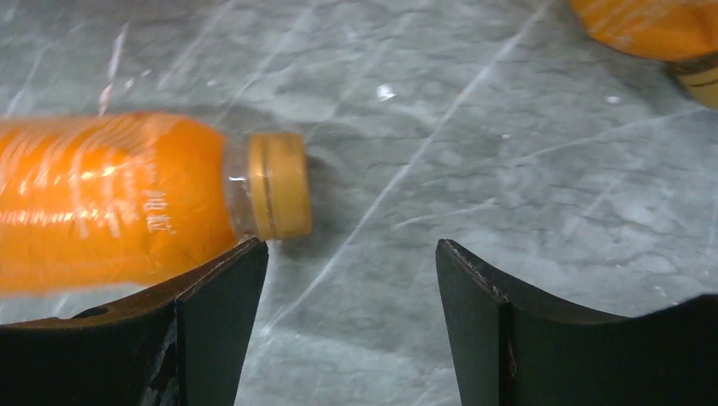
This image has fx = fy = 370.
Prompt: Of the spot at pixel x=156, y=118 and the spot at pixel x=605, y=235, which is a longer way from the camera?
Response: spot at pixel x=605, y=235

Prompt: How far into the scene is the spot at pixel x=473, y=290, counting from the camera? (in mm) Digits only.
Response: 96

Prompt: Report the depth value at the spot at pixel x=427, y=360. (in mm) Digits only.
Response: 166

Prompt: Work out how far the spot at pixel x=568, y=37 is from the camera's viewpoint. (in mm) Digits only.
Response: 155

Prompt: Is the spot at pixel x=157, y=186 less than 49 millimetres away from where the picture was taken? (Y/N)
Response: N

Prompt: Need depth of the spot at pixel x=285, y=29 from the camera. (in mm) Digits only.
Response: 157

